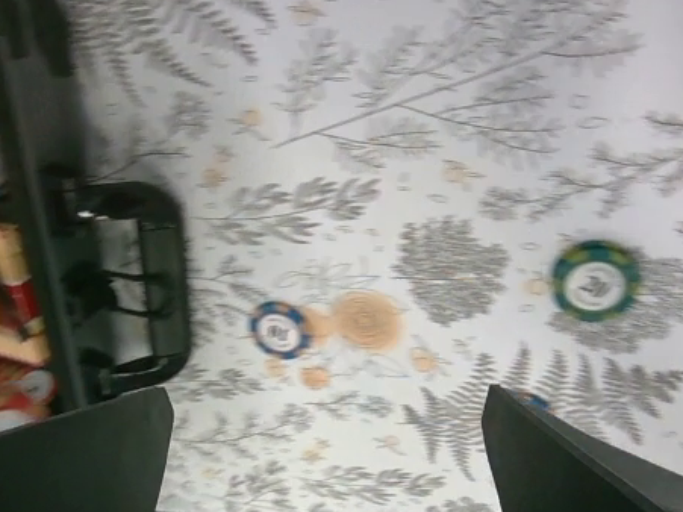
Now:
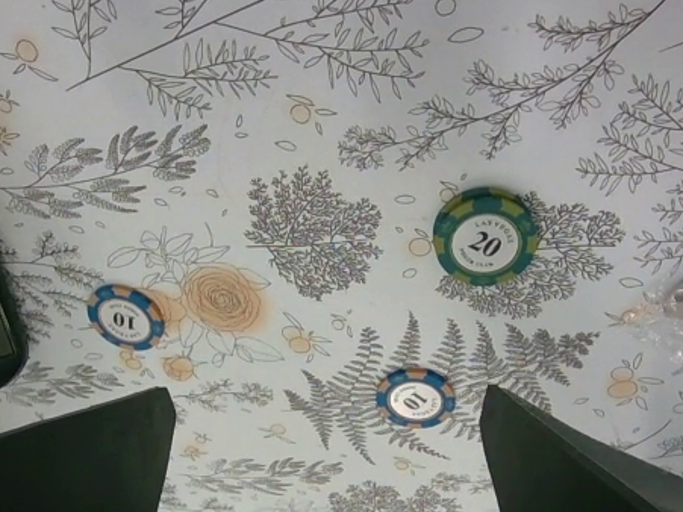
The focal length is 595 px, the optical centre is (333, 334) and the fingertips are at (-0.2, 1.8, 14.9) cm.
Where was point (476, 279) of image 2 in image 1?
[584, 316]
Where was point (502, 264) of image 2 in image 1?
[607, 305]
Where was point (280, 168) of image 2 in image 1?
[431, 216]
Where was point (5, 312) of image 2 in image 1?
[184, 318]
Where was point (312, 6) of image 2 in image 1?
[475, 97]
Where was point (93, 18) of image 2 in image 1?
[306, 98]
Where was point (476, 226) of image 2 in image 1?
[588, 271]
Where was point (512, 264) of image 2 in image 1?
[616, 305]
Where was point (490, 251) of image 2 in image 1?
[598, 293]
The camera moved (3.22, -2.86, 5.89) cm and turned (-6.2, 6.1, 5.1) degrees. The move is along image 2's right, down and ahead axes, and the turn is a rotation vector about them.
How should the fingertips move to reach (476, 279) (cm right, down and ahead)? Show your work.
Match in image 1: (584, 316)
Lens distortion: small
Corrected for the turn = (584, 316) rotated by (6.2, -6.1, -5.1) degrees = (509, 234)
Shift in y = 234 - 279 = -45 px
Pixels from centre = 234 - 334 = -100 px
Depth = (focal length * move down - pixels from centre * move ahead) / shift = (595 * (-2.86) - (-100) * 5.89) / (-45) = (-1701.7 - (-589)) / (-45) = -1112.7 / (-45) = 24.7 cm
Right of the camera = (x - centre x) * depth / focal length = (476 - 333) * 24.7 / 595 = 5.9 cm
Down from the camera = (y - centre y) * depth / focal length = (279 - 334) * 24.7 / 595 = -2.3 cm
Offset = (right, down, depth) - fingertips = (5.9, -2.3, 24.7) - (-0.2, 1.8, 14.9) = (6.1, -4.1, 9.8) cm
If I closed now, would that point be between the fingertips? no
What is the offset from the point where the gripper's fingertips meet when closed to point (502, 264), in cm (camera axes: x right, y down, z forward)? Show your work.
Match in image 1: (607, 305)
Lens distortion: small
Corrected for the turn = (607, 305) rotated by (6.2, -6.1, -5.1) degrees = (530, 222)
Shift in y = 222 - 264 = -42 px
Pixels from centre = 222 - 334 = -112 px
Depth = (focal length * move down - pixels from centre * move ahead) / shift = (595 * (-2.86) - (-112) * 5.89) / (-42) = (-1701.7 - (-659.68)) / (-42) = -1042.02 / (-42) = 24.8 cm
Right of the camera = (x - centre x) * depth / focal length = (502 - 333) * 24.8 / 595 = 7.0 cm
Down from the camera = (y - centre y) * depth / focal length = (264 - 334) * 24.8 / 595 = -2.9 cm
Offset = (right, down, depth) - fingertips = (7.0, -2.9, 24.8) - (-0.2, 1.8, 14.9) = (7.2, -4.7, 9.9) cm
If I closed now, would that point be between the fingertips? no
